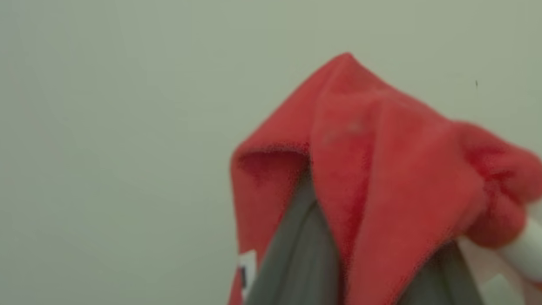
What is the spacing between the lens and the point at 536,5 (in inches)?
17.21

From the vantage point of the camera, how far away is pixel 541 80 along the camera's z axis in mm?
471

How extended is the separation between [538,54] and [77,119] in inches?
21.42

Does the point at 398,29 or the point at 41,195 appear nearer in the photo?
the point at 398,29

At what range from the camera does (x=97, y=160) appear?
1.810 feet

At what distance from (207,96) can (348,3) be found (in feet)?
0.637

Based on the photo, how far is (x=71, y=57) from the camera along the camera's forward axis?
0.502 meters

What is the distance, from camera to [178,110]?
0.521 m

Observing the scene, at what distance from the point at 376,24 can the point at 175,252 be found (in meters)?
0.381

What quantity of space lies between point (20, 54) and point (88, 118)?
0.318 ft

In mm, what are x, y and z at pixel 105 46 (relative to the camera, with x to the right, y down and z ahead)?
(-179, -117, 495)

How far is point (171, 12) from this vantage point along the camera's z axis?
18.69 inches

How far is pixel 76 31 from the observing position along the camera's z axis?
48.9cm

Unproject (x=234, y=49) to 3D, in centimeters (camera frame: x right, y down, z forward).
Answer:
(-4.0, -11.7, 48.7)

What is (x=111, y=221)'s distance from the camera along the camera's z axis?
1.917 ft

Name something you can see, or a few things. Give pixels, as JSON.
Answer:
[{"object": "red garment", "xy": [377, 154]}]

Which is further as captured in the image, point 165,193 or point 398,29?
point 165,193
